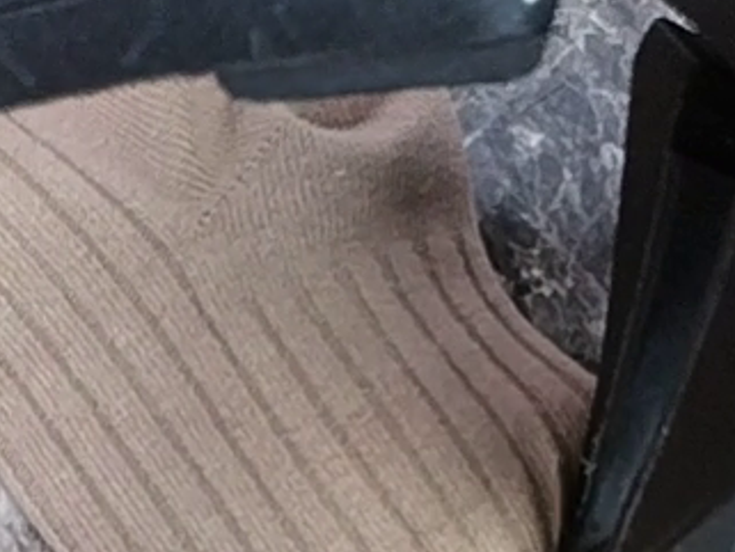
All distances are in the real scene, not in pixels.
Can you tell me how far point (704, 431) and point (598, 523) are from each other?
1.62 inches

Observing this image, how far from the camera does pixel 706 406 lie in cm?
6.3

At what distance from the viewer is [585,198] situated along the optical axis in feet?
0.449

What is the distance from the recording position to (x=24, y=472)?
0.088 m

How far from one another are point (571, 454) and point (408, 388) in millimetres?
26

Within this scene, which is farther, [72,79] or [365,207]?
[365,207]

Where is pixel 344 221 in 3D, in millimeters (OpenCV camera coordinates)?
(-3, -8, 111)

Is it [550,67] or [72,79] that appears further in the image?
[550,67]

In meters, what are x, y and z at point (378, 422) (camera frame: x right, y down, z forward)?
(0.001, 0.019, 0.104)

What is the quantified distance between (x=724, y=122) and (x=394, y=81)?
1.83 inches

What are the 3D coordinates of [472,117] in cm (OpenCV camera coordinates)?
(1.8, -2.7, 13.2)

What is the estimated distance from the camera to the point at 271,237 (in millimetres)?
107

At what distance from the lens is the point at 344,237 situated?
111mm

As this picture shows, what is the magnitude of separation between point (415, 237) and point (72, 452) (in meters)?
0.057

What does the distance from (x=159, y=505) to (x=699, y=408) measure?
0.209ft

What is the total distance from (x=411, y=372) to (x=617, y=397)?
0.099ft

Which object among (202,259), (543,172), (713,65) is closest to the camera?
(713,65)

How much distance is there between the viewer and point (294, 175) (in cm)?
10.9

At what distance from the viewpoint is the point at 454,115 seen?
12.1 centimetres

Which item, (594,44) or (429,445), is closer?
(429,445)

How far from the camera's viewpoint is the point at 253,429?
98 millimetres

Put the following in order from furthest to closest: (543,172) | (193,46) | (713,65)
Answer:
(543,172) → (713,65) → (193,46)

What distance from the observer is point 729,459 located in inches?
2.32
